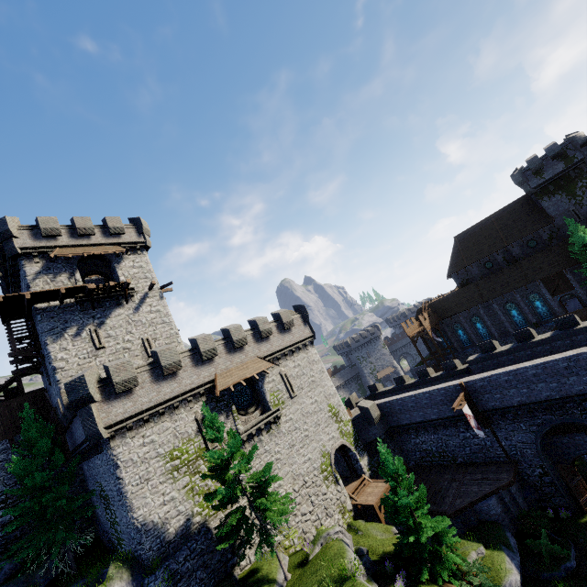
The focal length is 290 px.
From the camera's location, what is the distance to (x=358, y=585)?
14305 mm

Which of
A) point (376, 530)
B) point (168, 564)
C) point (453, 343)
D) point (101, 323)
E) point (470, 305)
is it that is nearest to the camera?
point (168, 564)

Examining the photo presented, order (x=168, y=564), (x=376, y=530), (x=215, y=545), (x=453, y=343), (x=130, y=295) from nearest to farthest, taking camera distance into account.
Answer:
(x=168, y=564) → (x=215, y=545) → (x=376, y=530) → (x=130, y=295) → (x=453, y=343)

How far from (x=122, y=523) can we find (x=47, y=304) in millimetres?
16802

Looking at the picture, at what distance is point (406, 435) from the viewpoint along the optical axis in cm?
2992

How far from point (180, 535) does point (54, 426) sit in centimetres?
1321

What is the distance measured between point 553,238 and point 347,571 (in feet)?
154

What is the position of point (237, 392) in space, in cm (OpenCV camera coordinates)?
(-472, 825, 2455)

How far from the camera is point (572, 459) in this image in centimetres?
2183

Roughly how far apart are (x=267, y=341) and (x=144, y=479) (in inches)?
528

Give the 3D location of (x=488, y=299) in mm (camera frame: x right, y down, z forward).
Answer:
(29198, 893, 43969)

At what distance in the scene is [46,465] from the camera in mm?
24688

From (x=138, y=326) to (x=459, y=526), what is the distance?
30509 millimetres

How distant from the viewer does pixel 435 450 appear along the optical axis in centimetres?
2816

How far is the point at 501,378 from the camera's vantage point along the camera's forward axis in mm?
22922

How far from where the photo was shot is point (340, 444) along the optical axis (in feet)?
89.7

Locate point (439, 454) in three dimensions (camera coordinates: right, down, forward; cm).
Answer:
(1391, 1530, 2791)

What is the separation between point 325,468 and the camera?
25.3 metres

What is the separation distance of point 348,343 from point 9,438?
67.0m

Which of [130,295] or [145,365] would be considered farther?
[130,295]

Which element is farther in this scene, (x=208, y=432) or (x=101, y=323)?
(x=101, y=323)

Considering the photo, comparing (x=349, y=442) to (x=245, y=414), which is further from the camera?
(x=349, y=442)

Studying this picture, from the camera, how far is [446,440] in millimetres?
27250
